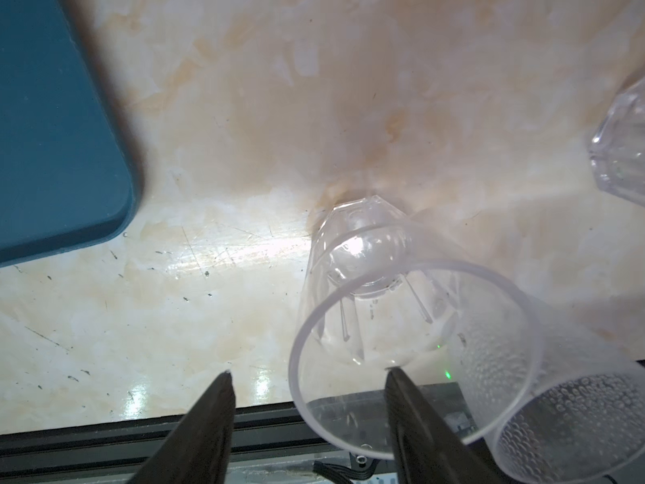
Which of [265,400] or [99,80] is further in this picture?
[265,400]

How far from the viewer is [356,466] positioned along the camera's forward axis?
9.54 inches

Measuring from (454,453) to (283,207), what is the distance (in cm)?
12.8

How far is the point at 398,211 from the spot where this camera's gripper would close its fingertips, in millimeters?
107

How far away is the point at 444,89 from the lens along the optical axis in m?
0.140

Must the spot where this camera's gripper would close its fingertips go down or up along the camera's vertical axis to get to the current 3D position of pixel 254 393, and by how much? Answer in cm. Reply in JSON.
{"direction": "down", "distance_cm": 6.8}

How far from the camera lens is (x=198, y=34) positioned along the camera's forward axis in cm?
12.4

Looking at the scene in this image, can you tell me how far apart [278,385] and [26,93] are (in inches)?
9.09

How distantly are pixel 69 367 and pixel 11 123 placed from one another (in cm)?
17.0

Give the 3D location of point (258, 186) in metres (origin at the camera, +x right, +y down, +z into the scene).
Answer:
(-0.038, -0.031, 0.156)

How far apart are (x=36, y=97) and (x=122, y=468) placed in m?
0.296

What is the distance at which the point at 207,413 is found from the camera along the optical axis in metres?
0.074

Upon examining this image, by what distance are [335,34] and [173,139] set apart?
3.86 inches

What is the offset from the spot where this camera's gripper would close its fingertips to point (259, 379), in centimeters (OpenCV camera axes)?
(-4.6, 5.5, 12.2)

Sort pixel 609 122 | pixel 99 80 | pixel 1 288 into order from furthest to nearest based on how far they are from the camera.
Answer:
pixel 1 288 → pixel 609 122 → pixel 99 80

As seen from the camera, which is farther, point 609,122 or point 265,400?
point 265,400

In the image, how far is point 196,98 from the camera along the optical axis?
135 millimetres

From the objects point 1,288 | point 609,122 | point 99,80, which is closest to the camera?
point 99,80

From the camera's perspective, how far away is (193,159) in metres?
0.147

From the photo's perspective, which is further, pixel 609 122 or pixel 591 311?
pixel 591 311

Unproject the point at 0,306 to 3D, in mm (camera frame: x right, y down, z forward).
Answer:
(-226, 42, 181)

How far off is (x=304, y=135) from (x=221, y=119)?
4.5 centimetres

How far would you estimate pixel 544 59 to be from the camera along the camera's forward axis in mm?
137

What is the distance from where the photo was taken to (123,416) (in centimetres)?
23.0

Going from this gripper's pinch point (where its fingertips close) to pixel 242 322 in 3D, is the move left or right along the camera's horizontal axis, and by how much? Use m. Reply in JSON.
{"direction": "left", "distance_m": 0.053}

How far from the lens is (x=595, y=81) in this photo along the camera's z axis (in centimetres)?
14.2

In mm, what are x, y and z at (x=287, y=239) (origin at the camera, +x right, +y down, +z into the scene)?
(-23, -2, 170)
